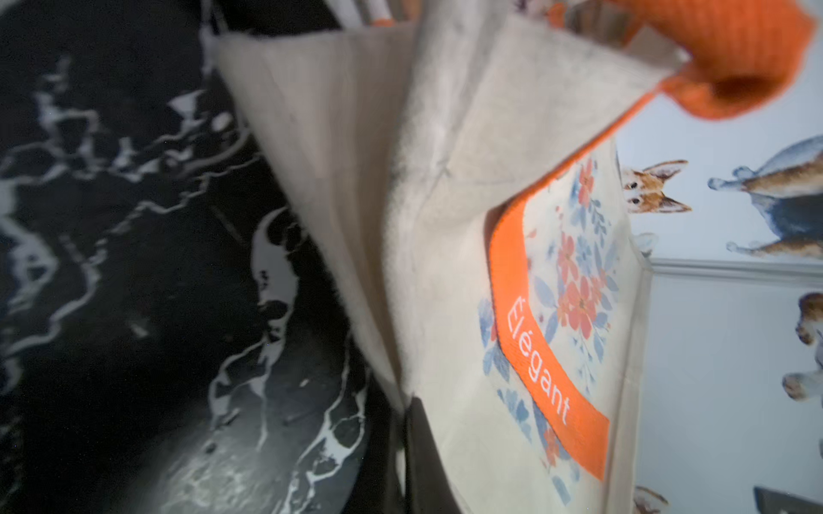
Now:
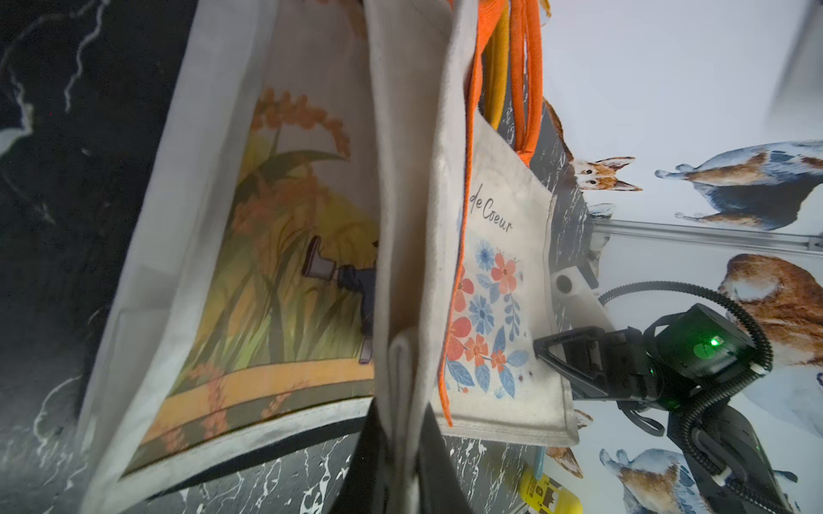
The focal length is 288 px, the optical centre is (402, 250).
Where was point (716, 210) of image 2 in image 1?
[776, 235]
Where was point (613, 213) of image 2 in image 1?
[653, 248]
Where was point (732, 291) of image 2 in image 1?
[815, 333]
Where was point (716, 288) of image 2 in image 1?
[794, 330]
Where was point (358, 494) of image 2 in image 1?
on the gripper
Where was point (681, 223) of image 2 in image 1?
[734, 259]
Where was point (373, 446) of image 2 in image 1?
on the gripper
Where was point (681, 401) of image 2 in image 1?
out of view
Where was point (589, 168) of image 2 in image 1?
[634, 181]
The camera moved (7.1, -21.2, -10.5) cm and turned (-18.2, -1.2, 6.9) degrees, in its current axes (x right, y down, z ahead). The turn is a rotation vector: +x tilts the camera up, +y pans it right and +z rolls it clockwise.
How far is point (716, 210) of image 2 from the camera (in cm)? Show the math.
In image 1: (776, 235)
Lens distortion: small
Corrected for the turn = (776, 235) rotated by (18.2, 1.2, -6.9) degrees = (821, 83)
Disparity in y = 83 - 210 = -127 px
Pixels from centre = 83 - 250 = -167 px
Depth = (focal length × move down - pixels from centre × move ahead) / disparity = (288 × (-21.2) - (-167) × (-10.5)) / (-127) = (-6105.6 - 1753.5) / (-127) = -7859.1 / (-127) = 61.9 cm
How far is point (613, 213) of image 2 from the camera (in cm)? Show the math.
In image 1: (653, 248)
Lens distortion: small
Corrected for the turn = (653, 248) rotated by (18.2, 1.2, -6.9) degrees = (675, 118)
Disparity in y = 118 - 213 = -95 px
Pixels from centre = 118 - 250 = -132 px
Depth = (focal length × move down - pixels from centre × move ahead) / disparity = (288 × (-21.2) - (-132) × (-10.5)) / (-95) = (-6105.6 - 1386) / (-95) = -7491.6 / (-95) = 78.9 cm
